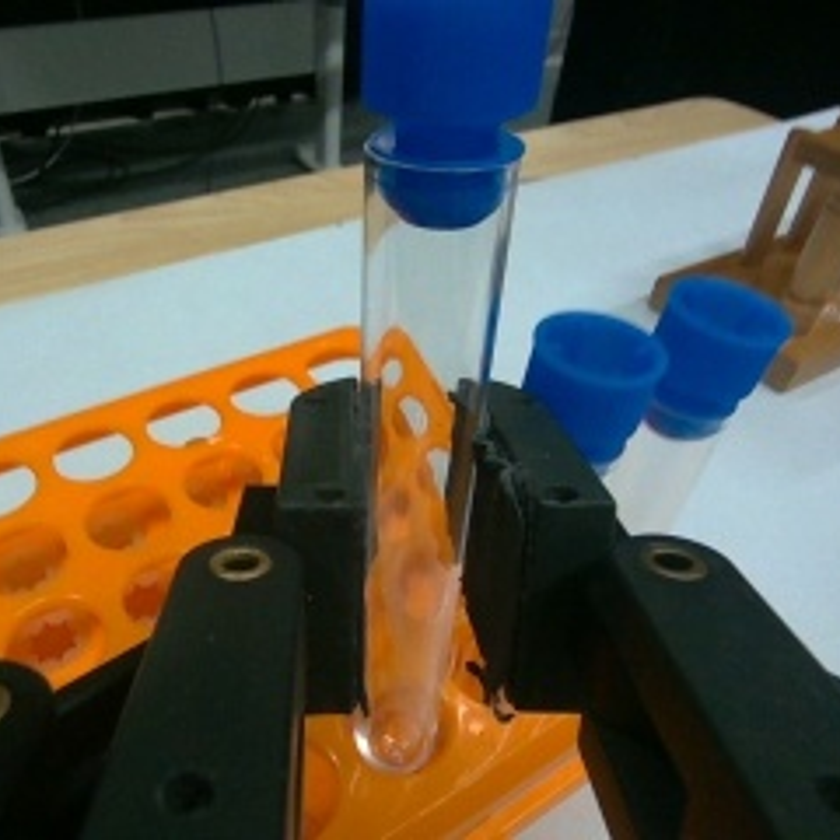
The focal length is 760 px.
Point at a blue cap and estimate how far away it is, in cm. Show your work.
Position in the image: (593, 369)
Edge pixels: (530, 357), (642, 409)
Size in pixels = √((642 − 530)² + (409 − 357)²) = 123 px
Physical size ≈ 1.5 cm
Distance from the camera = focal length × physical size / size in pixels = 760 × 1.5 / 123 = 9.3 cm
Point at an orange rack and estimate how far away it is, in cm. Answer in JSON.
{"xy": [1, 551], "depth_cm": 15.5}
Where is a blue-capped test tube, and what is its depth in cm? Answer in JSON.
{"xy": [456, 50], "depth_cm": 5.4}
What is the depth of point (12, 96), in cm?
147.6
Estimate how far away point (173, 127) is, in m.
2.06
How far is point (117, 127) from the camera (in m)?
2.03
